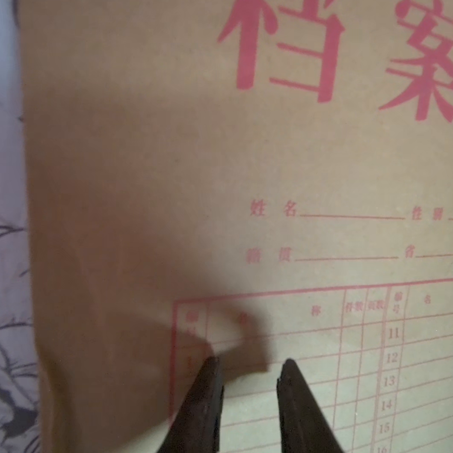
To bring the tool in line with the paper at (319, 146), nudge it right.
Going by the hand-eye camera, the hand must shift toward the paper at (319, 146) up.
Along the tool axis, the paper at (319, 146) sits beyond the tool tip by 3 cm.
